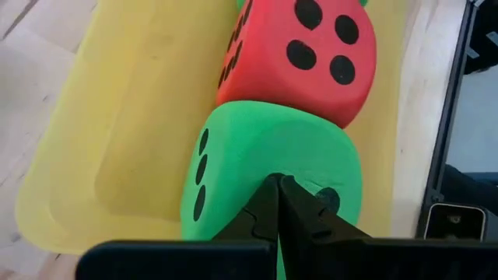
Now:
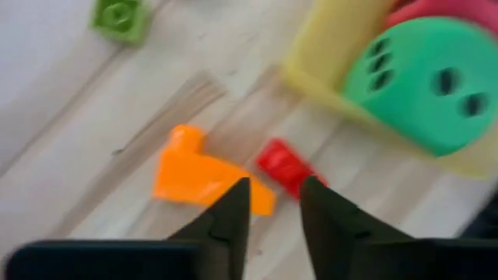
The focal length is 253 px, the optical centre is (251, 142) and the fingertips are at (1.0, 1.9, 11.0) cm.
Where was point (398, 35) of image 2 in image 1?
[212, 125]
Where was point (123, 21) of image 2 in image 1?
out of view
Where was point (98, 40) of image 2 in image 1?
out of view
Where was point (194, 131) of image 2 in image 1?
out of view
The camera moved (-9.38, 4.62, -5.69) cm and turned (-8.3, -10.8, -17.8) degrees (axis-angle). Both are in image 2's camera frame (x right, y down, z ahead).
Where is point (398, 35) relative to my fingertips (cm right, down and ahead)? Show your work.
Same point in image 1: (212, 125)
Lens distortion: small
Without the rotation = (212, 125) rotated by (8.3, 10.8, 17.8) degrees = (272, 84)
Shift in x = 272 - 398 = -126 px
Pixels from centre = 272 - 251 = 21 px
Depth = (focal length × move right - pixels from centre × move ahead) / shift = (253 × (-9.38) - 21 × (-5.69)) / (-126) = (-2373.14 - (-119.49)) / (-126) = -2253.65 / (-126) = 17.9 cm
Right of the camera ≈ 10.6 cm
Down from the camera ≈ -7.7 cm
Offset = (right, down, depth) - fingertips = (10.6, -7.7, 17.9) - (1.0, 1.9, 11.0) = (9.6, -9.6, 6.9) cm
Would closing now pinch that exact spot? no
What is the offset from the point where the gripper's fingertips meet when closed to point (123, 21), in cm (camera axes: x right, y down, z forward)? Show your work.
Same point in image 1: out of view, so can't triangulate
Depth ≈ 18.7 cm
Right of the camera ≈ -9.6 cm
Down from the camera ≈ -9.1 cm
Offset = (right, down, depth) - fingertips = (-9.6, -9.1, 18.7) - (1.0, 1.9, 11.0) = (-10.6, -11.0, 7.7) cm
Would closing now pinch that exact spot? no
